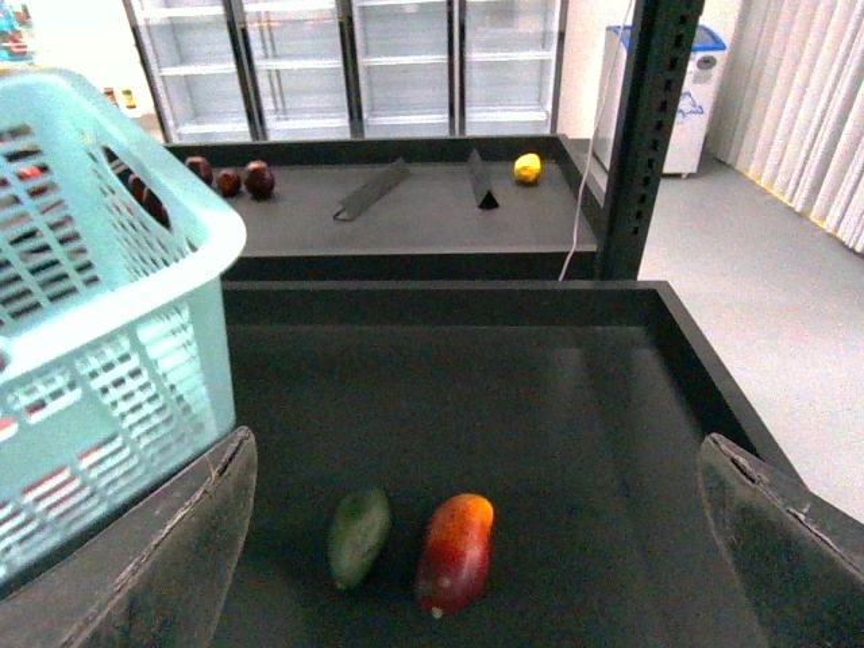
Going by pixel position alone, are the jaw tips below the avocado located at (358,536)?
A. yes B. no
B.
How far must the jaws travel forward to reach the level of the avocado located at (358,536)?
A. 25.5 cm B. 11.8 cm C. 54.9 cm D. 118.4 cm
A.
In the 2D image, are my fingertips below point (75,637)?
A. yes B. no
B.
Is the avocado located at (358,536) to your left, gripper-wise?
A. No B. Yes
B.
